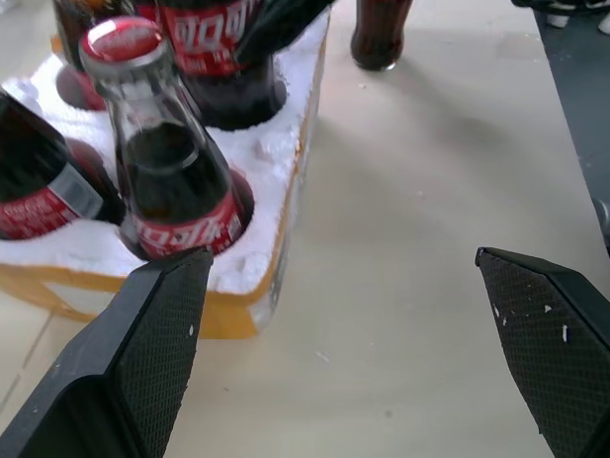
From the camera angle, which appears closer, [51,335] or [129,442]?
[129,442]

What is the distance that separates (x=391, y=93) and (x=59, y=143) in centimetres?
29.5

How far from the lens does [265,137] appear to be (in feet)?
0.690

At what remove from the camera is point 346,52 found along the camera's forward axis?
1.348ft

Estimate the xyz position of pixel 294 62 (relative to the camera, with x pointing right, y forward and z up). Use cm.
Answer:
(-0.7, 25.0, 10.7)

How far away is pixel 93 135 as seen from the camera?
210mm

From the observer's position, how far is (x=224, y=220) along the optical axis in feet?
0.578

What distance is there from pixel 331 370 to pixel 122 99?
0.187m

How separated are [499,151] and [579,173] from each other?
0.068 meters

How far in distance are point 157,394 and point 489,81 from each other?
429mm

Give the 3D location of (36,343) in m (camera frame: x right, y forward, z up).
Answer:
(-0.170, 0.247, -0.073)

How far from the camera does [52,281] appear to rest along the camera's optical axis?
0.178m

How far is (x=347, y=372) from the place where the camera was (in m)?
0.237

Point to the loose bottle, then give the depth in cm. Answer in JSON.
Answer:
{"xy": [378, 30], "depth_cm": 36.5}

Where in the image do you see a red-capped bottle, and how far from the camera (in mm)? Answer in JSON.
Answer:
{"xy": [166, 180], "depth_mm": 148}

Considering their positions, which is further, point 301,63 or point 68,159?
point 301,63

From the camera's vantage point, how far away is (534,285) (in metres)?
0.078

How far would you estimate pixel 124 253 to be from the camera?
172 millimetres

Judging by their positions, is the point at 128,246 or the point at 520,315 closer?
the point at 520,315
